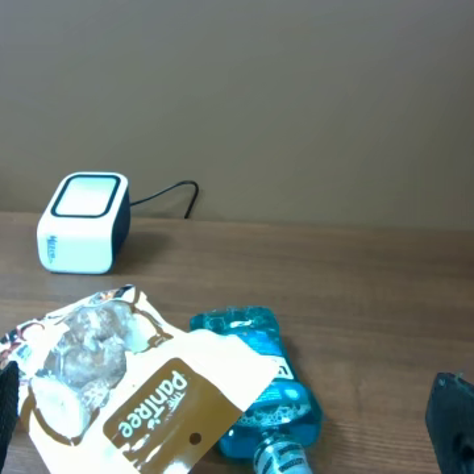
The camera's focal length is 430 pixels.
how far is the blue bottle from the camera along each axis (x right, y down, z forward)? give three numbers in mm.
[35, 122, 270]

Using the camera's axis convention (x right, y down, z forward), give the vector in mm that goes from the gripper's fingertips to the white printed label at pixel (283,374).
[44, 64, 209]

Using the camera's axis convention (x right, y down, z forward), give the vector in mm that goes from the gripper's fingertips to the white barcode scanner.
[-156, -49, 389]

